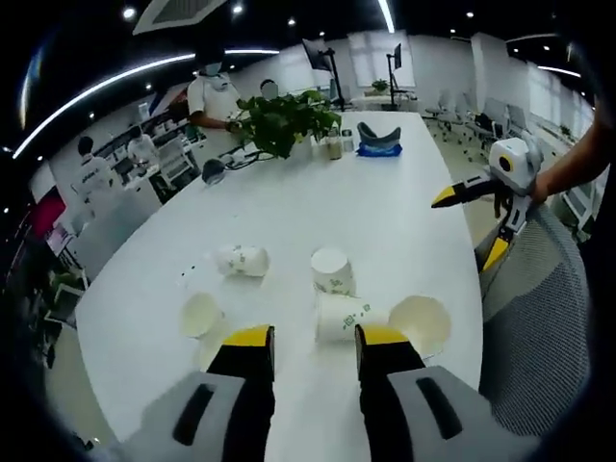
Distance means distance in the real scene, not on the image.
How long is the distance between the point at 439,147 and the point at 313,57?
2.485 metres

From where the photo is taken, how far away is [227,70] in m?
4.336

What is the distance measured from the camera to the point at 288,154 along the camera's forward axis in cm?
74.0

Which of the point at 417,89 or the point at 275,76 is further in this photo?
the point at 275,76

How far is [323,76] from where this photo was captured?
4437 mm

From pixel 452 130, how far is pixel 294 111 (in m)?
4.181

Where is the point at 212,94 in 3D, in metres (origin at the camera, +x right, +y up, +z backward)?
(-0.696, 0.941, -1.053)

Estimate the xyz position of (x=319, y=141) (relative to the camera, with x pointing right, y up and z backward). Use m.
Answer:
(0.027, 0.370, -0.796)

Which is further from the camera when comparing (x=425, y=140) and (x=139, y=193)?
(x=139, y=193)

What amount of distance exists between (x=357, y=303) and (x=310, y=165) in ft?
2.085

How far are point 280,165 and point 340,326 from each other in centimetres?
74.4

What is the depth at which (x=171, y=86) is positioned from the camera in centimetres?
346.5

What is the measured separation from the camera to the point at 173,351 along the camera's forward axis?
0.264 metres

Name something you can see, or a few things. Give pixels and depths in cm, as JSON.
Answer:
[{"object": "tipped cup", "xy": [345, 318], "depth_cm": 22.6}, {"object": "white table", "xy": [385, 212], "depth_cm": 46.2}]

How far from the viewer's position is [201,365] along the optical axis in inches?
9.69

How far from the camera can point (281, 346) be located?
267 mm

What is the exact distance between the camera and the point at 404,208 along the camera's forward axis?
458 mm

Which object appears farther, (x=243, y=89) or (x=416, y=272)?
(x=243, y=89)
